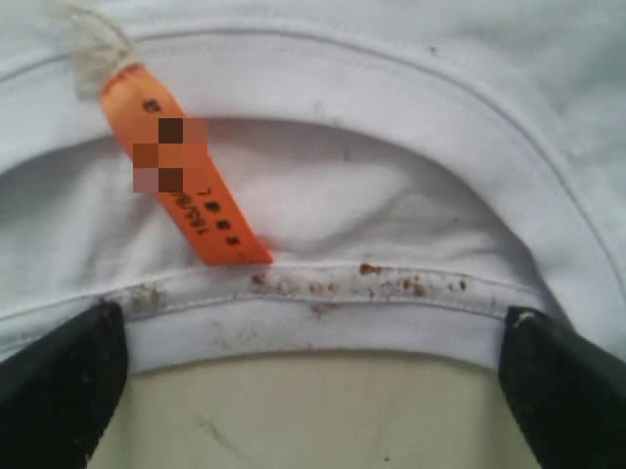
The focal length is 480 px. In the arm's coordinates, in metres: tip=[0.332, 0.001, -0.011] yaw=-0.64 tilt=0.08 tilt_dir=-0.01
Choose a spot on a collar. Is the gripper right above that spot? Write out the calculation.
Collar: at (323, 313)
Where the gripper would land: (316, 333)
Error right in the picture ≈ 0.001 m
Error up in the picture ≈ 0.006 m
Picture right, in the arm's axes = (cos(yaw), sin(yaw)) = (cos(-0.64), sin(-0.64)) = (0.802, -0.597)
Picture up, in the arm's axes = (-sin(yaw), cos(yaw)) = (0.597, 0.802)
Move = error right × picture right + error up × picture up = 0.001 × (0.802, -0.597) + 0.006 × (0.597, 0.802) = (0.004, 0.004) m
New position = tip + move = (0.332, 0.001) + (0.004, 0.004) = (0.336, 0.005) m
Length of the move = √(0.004² + 0.004²) = 0.006 m
Lined up (within 0.02 m)? 0.006 < 0.02, so yes
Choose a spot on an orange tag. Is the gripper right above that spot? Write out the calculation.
Orange tag: at (181, 171)
Where the gripper would land: (316, 333)
Error right in the picture ≈ -0.029 m
Error up in the picture ≈ 0.044 m
Picture right, in the arm's axes = (cos(yaw), sin(yaw)) = (cos(-0.64), sin(-0.64)) = (0.802, -0.597)
Picture up, in the arm's axes = (-sin(yaw), cos(yaw)) = (0.597, 0.802)
Move = error right × picture right + error up × picture up = -0.029 × (0.802, -0.597) + 0.044 × (0.597, 0.802) = (0.003, 0.053) m
New position = tip + move = (0.332, 0.001) + (0.003, 0.053) = (0.335, 0.054) m
Length of the move = √(0.003² + 0.053²) = 0.053 m
Lined up (within 0.02 m)? 0.053 ≥ 0.02, so no
